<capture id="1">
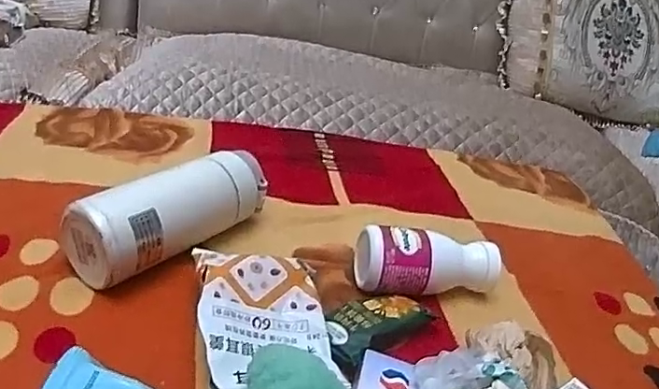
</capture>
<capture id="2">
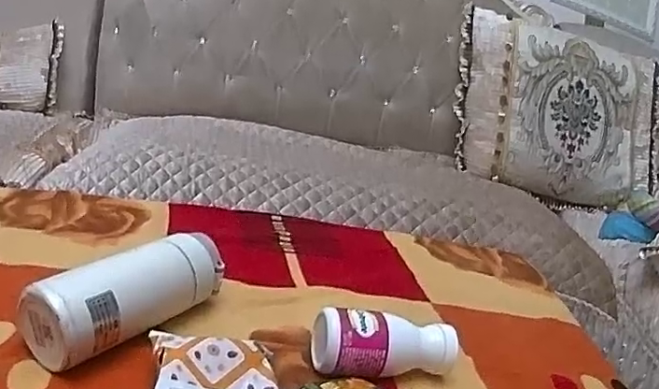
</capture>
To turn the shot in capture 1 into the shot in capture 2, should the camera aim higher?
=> yes
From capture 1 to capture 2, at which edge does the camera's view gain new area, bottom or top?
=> top
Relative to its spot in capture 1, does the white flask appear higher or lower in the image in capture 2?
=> lower
